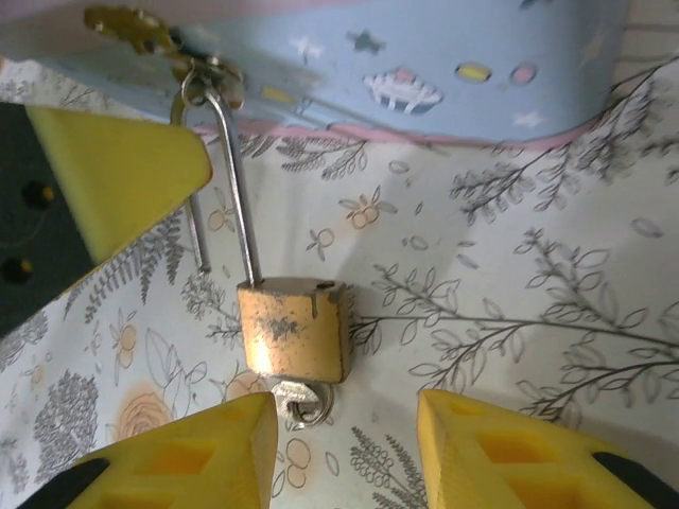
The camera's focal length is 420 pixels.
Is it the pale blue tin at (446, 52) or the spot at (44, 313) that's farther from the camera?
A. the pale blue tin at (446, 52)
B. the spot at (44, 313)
B.

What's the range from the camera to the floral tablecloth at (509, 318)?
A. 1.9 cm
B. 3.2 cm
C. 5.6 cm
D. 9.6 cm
D.

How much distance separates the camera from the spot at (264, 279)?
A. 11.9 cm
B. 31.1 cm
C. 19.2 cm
A.

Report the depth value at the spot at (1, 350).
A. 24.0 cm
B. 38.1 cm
A.

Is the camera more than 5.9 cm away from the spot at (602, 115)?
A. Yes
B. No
A.

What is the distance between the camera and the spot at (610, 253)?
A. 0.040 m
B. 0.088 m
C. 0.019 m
B.

